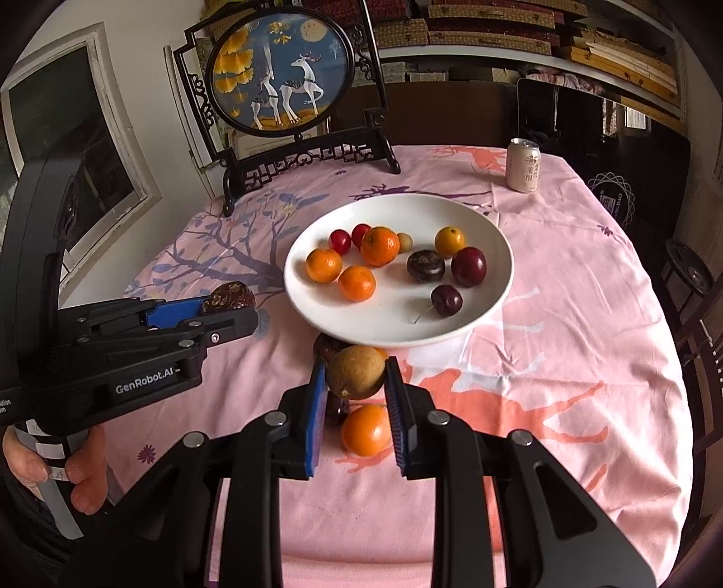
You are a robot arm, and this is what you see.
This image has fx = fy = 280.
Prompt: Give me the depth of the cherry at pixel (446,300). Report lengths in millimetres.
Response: 244 mm

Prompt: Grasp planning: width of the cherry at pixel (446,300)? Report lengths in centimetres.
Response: 2.7 cm

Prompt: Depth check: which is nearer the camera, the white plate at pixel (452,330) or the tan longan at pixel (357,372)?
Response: the tan longan

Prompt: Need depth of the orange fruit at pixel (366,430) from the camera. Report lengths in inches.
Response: 7.1 in

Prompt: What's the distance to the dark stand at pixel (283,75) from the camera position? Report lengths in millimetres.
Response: 414 mm

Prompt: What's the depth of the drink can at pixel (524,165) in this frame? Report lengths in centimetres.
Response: 37.3 cm

